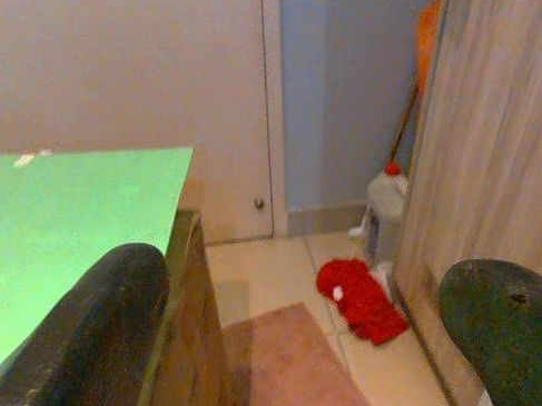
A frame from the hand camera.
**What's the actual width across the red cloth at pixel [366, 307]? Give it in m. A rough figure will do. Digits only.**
0.11

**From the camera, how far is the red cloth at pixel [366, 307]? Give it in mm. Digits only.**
1002

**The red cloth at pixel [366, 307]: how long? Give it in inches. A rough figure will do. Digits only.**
10

